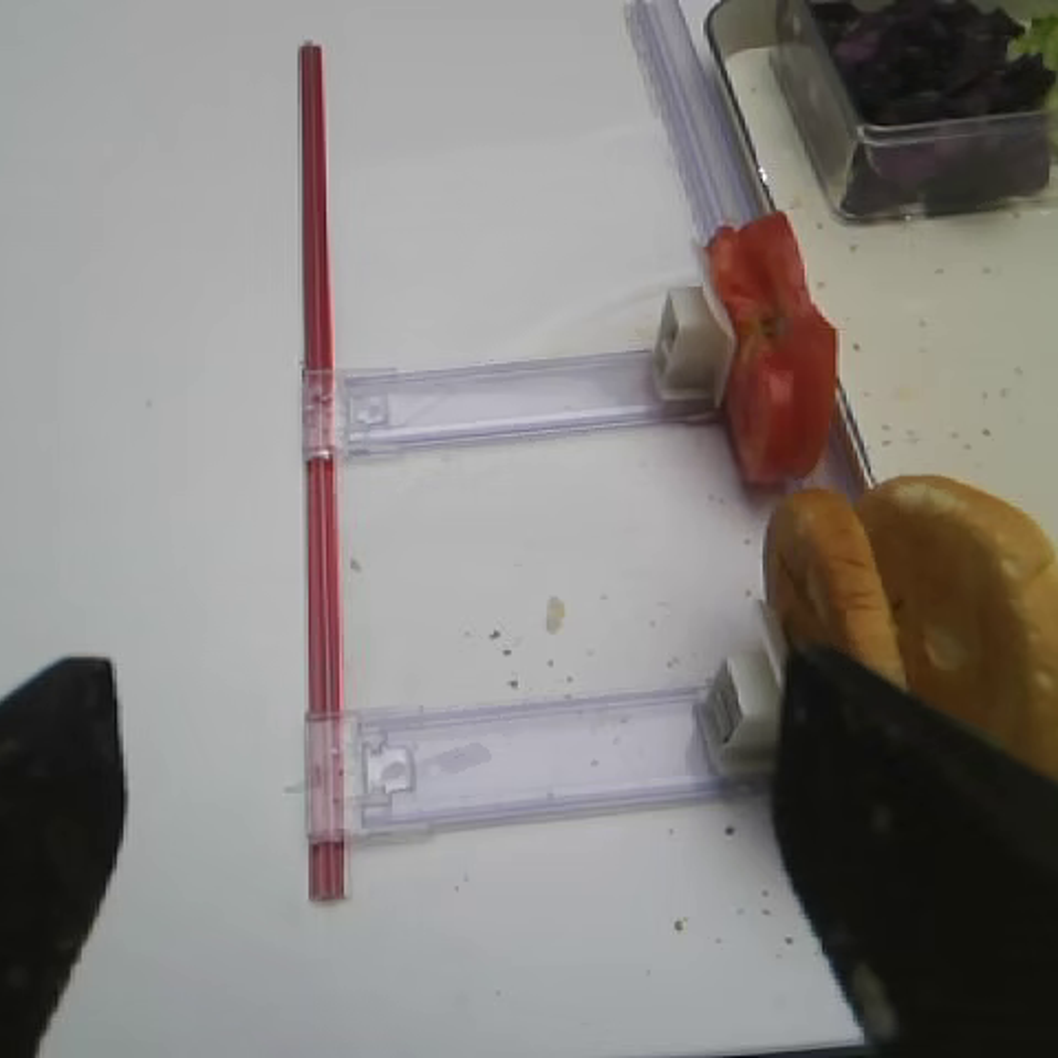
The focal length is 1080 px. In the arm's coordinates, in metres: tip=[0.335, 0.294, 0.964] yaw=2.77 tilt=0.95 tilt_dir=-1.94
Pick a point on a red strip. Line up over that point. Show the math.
Red strip: pixel (325, 616)
Going straight down, the gripper lands at: (454, 1002)
Gap right in the picture ≈ -0.040 m
Gap up in the picture ≈ 0.117 m
Picture right, in the arm's axes = (cos(yaw), sin(yaw)) = (cos(2.77), sin(2.77)) = (-0.932, 0.363)
Picture up, in the arm's axes = (-sin(yaw), cos(yaw)) = (-0.363, -0.932)
Move = gap right × picture right + gap up × picture up = -0.040 × (-0.932, 0.363) + 0.117 × (-0.363, -0.932) = (-0.005, -0.124) m
Target = tip + move = (0.335, 0.294) + (-0.005, -0.124) = (0.330, 0.170) m
Length of the move = √((-0.005)² + (-0.124)²) = 0.124 m
Lined up already (within 0.02 m)? 0.124 ≥ 0.02, so no
